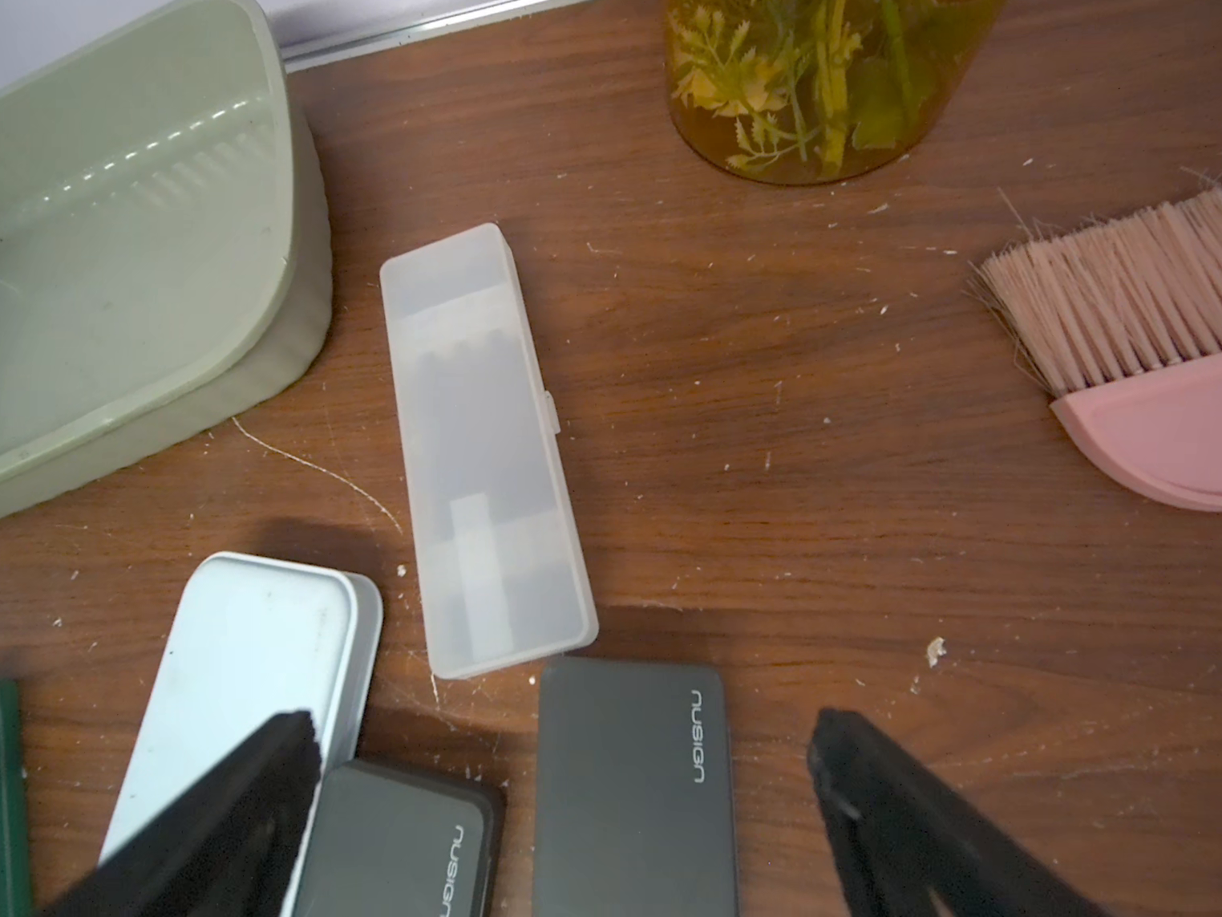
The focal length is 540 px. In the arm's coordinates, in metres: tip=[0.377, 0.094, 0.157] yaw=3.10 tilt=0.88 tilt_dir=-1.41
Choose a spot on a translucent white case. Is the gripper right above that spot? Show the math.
Translucent white case: pixel (484, 455)
Going straight down, the gripper lands at: (611, 711)
Gap right in the image ~ -0.052 m
Gap up in the image ~ 0.097 m
Image right, in the arm's axes = (cos(yaw), sin(yaw)) = (cos(3.10), sin(3.10)) = (-0.999, 0.042)
Image up, in the arm's axes = (-sin(yaw), cos(yaw)) = (-0.042, -0.999)
Move = gap right * image right + gap up * image up = -0.052 * (-0.999, 0.042) + 0.097 * (-0.042, -0.999) = (0.048, -0.099) m
Target = tip + move = (0.377, 0.094) + (0.048, -0.099) = (0.425, -0.005) m
Length of the move = sqrt(0.048**2 + (-0.099)**2) = 0.110 m
Lined up (within 0.02 m)? 0.110 >= 0.02, so no
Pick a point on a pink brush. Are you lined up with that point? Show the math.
Pink brush: pixel (1164, 371)
Going straight down, the gripper lands at: (611, 711)
Gap right in the image ~ 0.213 m
Gap up in the image ~ 0.112 m
Image right, in the arm's axes = (cos(yaw), sin(yaw)) = (cos(3.10), sin(3.10)) = (-0.999, 0.042)
Image up, in the arm's axes = (-sin(yaw), cos(yaw)) = (-0.042, -0.999)
Move = gap right * image right + gap up * image up = 0.213 * (-0.999, 0.042) + 0.112 * (-0.042, -0.999) = (-0.217, -0.103) m
Target = tip + move = (0.377, 0.094) + (-0.217, -0.103) = (0.160, -0.009) m
Length of the move = sqrt((-0.217)**2 + (-0.103)**2) = 0.240 m
Lined up (within 0.02 m)? 0.240 >= 0.02, so no
